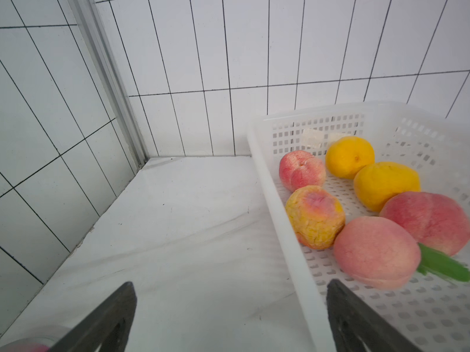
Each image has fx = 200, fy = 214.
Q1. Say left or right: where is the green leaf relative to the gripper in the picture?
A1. right

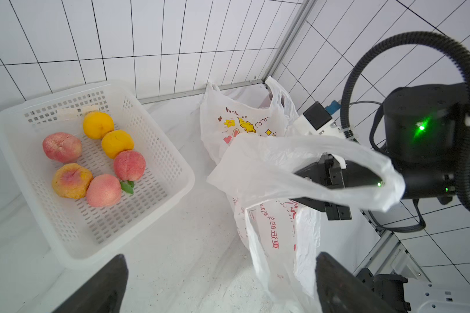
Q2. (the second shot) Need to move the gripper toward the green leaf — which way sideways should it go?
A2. left

